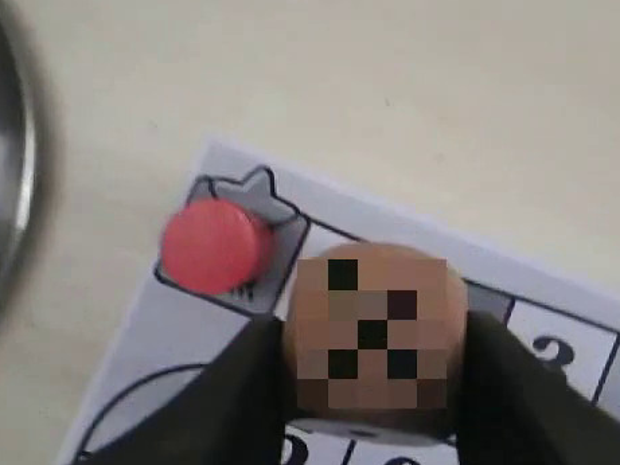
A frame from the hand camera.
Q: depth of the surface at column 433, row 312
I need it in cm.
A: 11.1 centimeters.
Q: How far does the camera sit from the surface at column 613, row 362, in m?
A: 0.274 meters.
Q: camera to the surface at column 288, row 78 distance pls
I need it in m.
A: 0.292 meters.
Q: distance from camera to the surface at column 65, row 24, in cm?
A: 29.8 centimeters.
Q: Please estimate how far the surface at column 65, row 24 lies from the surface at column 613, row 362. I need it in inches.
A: 10.9 inches.
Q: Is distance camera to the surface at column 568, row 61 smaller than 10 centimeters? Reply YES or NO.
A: NO.
